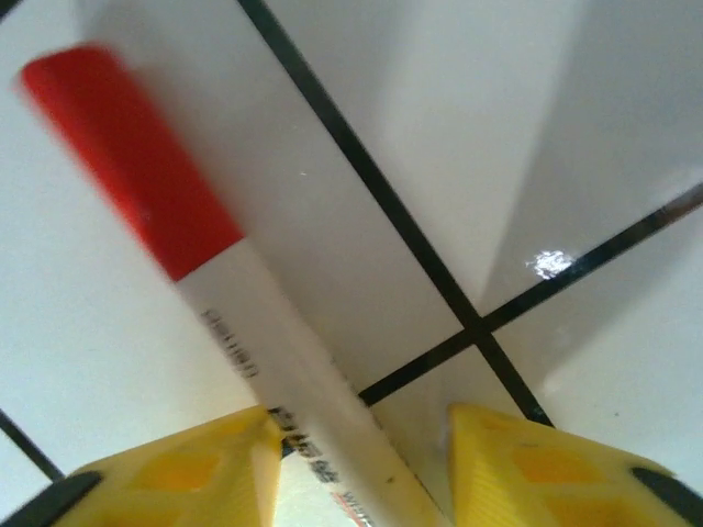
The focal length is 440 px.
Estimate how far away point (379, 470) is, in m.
0.086
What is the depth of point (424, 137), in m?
0.078
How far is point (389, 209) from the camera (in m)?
0.081
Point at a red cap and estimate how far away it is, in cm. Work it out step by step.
Location: (81, 87)
Endpoints: (57, 54), (211, 257)
Size in pixels = sqrt((211 - 57)^2 + (257 - 54)^2) = 255 px
Physical size ≈ 4.1 cm
Depth = focal length * physical size / size in pixels = 440 * 4.1 / 255 = 7.1 cm
